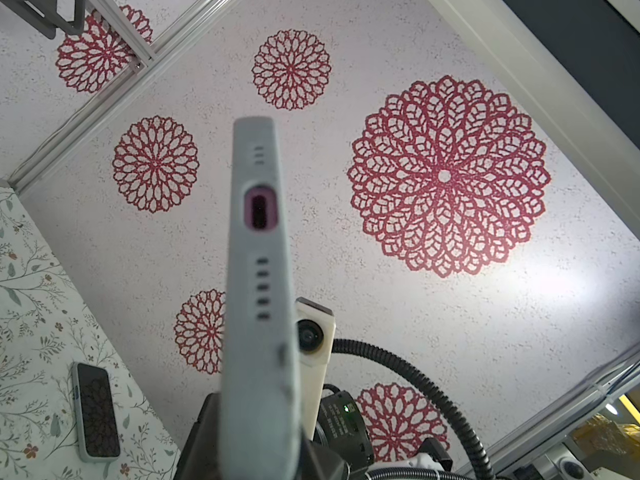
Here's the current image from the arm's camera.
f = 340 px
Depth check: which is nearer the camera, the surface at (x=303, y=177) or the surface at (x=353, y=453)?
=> the surface at (x=353, y=453)
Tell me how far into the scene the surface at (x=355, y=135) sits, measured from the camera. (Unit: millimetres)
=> 741mm
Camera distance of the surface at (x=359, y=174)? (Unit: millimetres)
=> 746mm
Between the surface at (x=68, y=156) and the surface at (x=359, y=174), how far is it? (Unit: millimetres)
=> 660mm
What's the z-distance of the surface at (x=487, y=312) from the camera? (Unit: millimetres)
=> 773mm
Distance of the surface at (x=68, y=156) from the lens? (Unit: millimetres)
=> 699mm
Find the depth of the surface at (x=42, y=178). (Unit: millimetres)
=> 690mm
